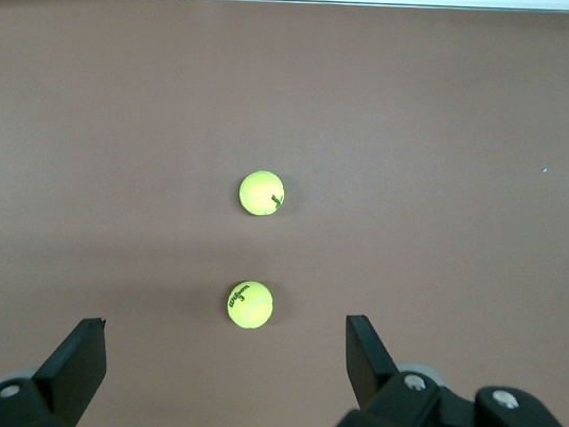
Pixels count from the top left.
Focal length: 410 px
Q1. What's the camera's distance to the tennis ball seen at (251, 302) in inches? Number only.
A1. 23.1

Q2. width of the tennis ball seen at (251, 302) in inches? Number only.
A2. 2.5

